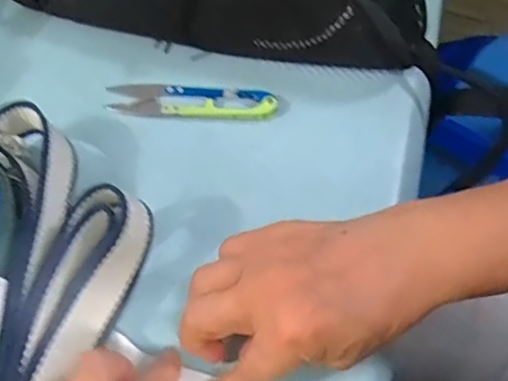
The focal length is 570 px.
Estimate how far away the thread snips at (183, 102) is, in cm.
40.4
